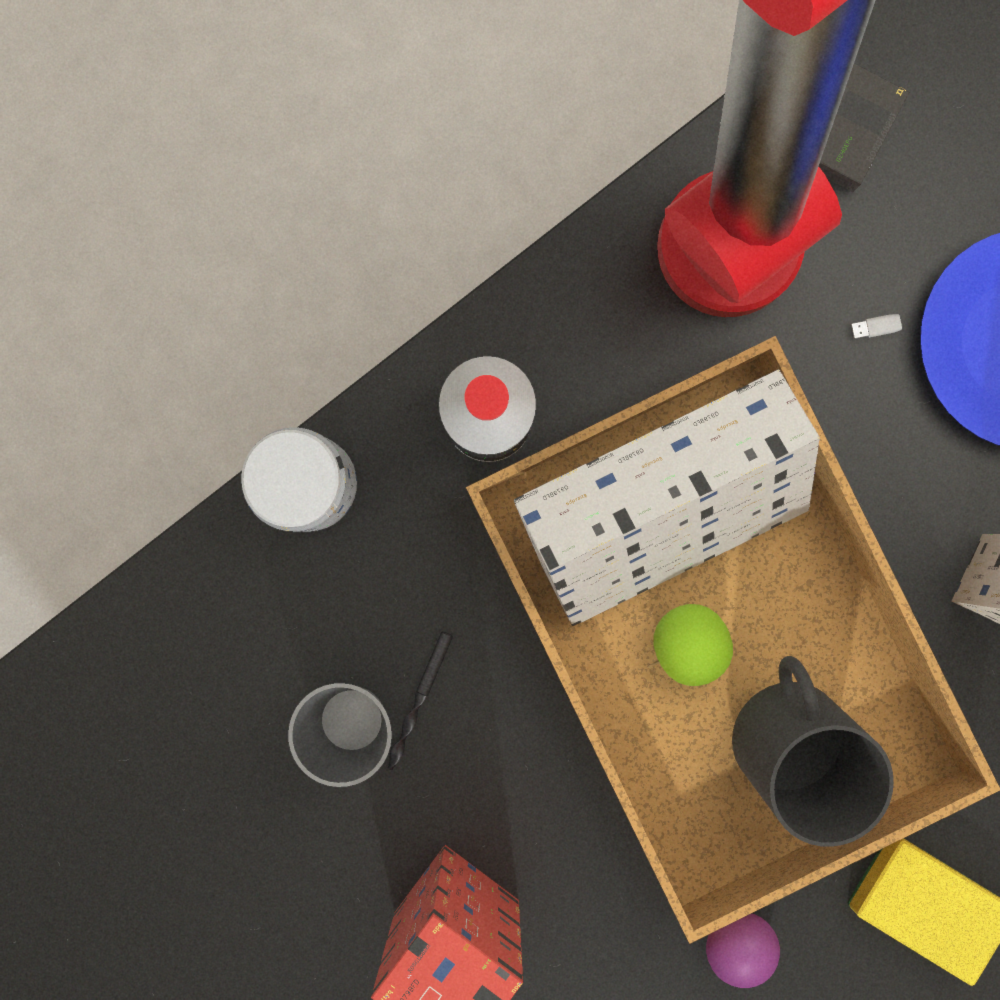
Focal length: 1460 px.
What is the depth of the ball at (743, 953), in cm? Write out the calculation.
True span ≈ 5.4 cm
Endpoints: (713, 969), (776, 938)
Apparent span = √((776 - 713)² + (969 - 938)²) = 70 px
Depth = focal length × true span / apparent span = 1460 × 5.4 / 70 = 112.6 cm
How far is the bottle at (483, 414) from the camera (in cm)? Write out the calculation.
True span ≈ 7.3 cm
Endpoints: (470, 456), (502, 359)
Apparent span = √((502 - 470)² + (456 - 359)²) = 102 px
Depth = focal length × true span / apparent span = 1460 × 7.3 / 102 = 104.5 cm
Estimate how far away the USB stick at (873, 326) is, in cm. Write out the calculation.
True span ≈ 3.9 cm
Endpoints: (852, 331), (900, 321)
Apparent span = √((900 - 852)² + (331 - 321)²) = 49 px
Depth = focal length × true span / apparent span = 1460 × 3.9 / 49 = 116.2 cm
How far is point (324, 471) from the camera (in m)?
1.061
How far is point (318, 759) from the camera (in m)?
1.112
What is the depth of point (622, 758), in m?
1.166
